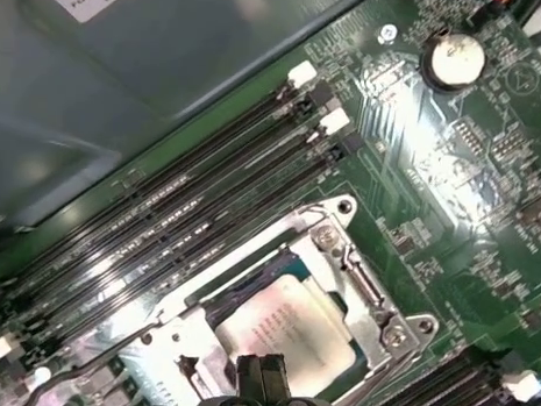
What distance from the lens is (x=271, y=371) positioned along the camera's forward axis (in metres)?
0.129

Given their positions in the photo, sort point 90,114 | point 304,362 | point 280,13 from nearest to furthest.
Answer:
point 90,114
point 280,13
point 304,362

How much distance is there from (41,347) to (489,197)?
0.597 feet

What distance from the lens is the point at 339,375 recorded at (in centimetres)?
17.9

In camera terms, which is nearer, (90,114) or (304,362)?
(90,114)

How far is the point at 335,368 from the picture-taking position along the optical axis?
17.5 centimetres

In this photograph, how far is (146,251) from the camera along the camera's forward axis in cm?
17.9

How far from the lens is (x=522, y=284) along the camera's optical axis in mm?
184

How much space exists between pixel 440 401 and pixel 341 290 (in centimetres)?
5.7

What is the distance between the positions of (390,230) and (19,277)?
0.485 ft

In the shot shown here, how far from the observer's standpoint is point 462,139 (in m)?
0.184

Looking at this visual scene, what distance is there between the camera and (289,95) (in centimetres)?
17.2

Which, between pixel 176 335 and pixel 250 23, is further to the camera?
pixel 176 335

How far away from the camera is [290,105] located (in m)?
0.175

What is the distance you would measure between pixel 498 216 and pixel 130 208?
14.3cm

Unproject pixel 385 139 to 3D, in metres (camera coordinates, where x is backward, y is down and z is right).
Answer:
(-0.183, -0.025, 0.044)

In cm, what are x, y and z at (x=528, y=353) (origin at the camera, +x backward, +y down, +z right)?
(-18.5, 5.7, 9.8)

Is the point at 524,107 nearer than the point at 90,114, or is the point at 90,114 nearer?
the point at 90,114

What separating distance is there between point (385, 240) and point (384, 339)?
37 mm

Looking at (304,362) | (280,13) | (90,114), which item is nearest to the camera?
(90,114)

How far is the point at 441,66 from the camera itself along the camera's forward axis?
0.581 ft

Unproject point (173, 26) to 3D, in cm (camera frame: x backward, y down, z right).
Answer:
(-10.5, -4.1, -2.3)

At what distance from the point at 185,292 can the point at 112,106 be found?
0.083 m
